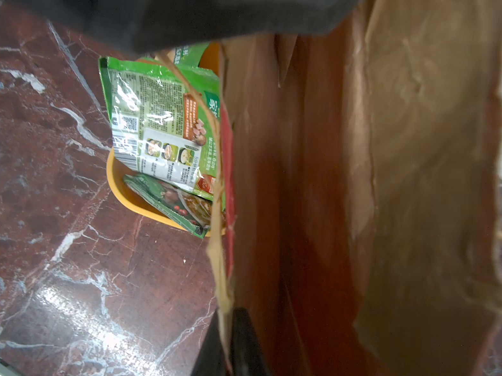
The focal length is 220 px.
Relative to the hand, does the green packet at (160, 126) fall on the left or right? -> left
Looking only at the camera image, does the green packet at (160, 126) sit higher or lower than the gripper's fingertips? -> higher
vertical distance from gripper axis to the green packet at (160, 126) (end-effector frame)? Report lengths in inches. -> up by 1.8
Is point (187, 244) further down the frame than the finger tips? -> no
